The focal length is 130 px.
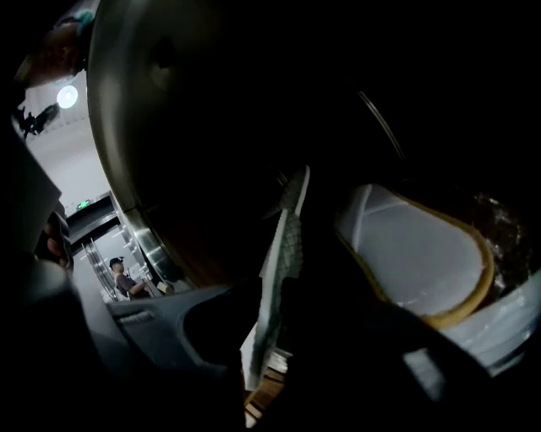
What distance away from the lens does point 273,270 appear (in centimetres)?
9.0

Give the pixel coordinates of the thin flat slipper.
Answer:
(286, 252)

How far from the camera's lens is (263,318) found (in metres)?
0.076
